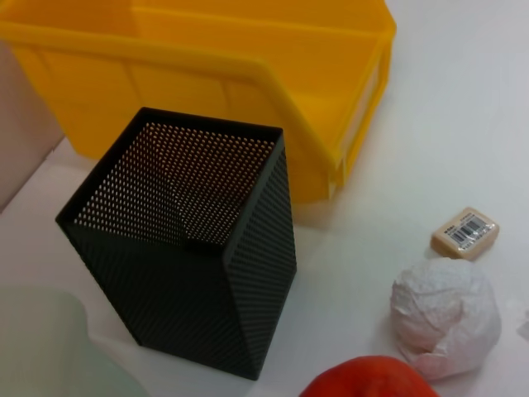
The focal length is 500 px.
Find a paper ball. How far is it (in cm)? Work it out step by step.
Pixel: (446, 314)
Edges: (429, 260), (460, 373)
Size in pixels = √((460 - 429)² + (373 - 260)²) = 117 px
True size ≈ 5.3 cm
Depth = focal length × true size / size in pixels = 500 × 5.3 / 117 = 22.6 cm
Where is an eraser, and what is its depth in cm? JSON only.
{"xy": [464, 232], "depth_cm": 28.7}
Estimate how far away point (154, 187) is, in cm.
25.5
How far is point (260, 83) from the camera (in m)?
0.244
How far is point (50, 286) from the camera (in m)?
0.311
